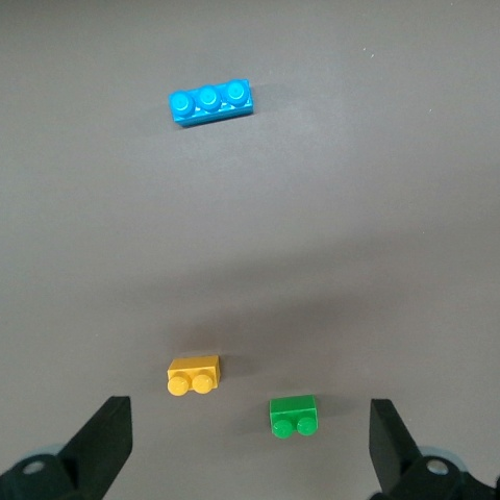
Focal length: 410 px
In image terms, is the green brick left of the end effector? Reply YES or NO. NO
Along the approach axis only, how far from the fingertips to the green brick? about 14.3 in
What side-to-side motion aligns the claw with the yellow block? 3.7 in left
